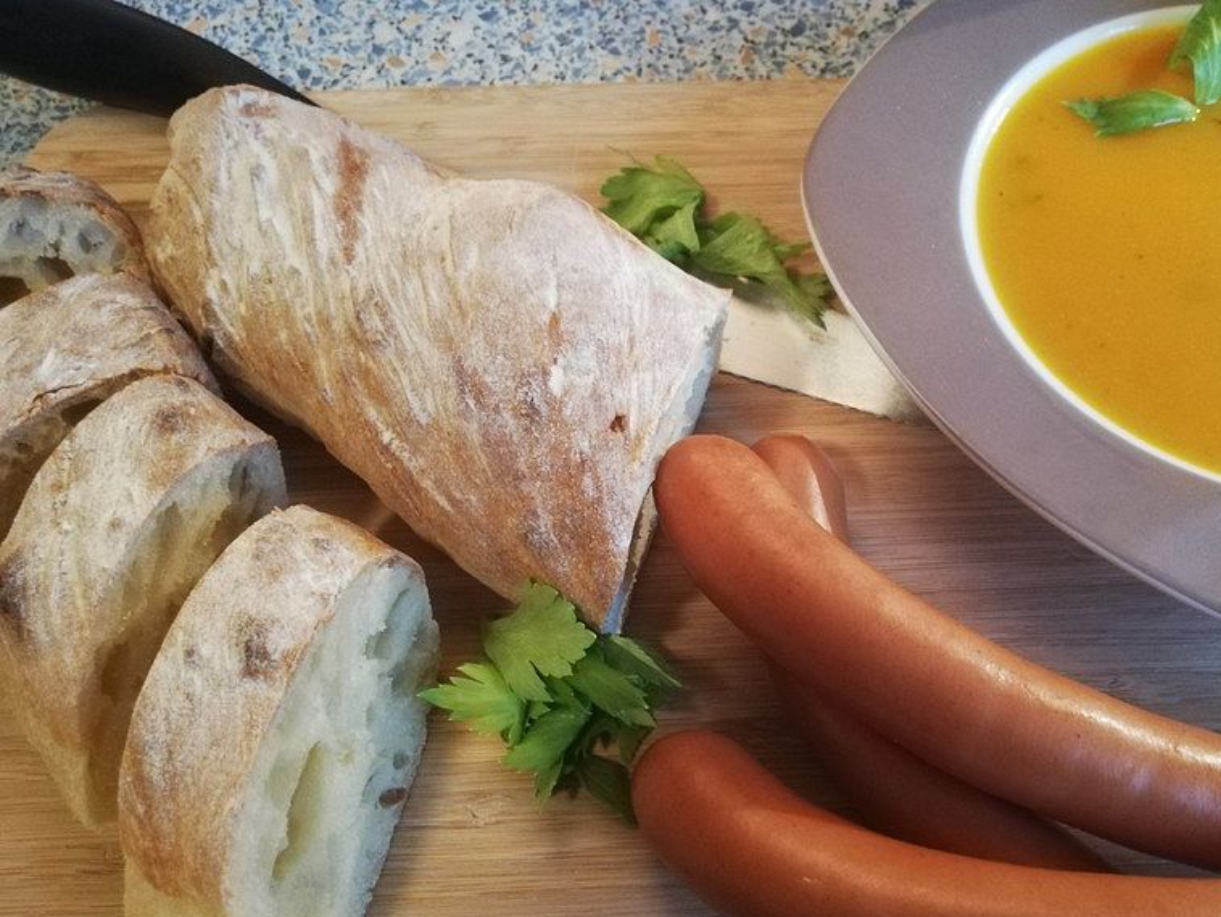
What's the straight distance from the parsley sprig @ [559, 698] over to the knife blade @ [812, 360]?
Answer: 10.2 centimeters
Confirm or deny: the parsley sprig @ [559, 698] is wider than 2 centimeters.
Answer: yes
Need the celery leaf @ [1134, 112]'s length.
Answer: 2.9 centimeters
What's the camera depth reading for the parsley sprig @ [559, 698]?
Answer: 28.5 centimeters
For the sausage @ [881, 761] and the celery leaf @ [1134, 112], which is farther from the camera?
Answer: the celery leaf
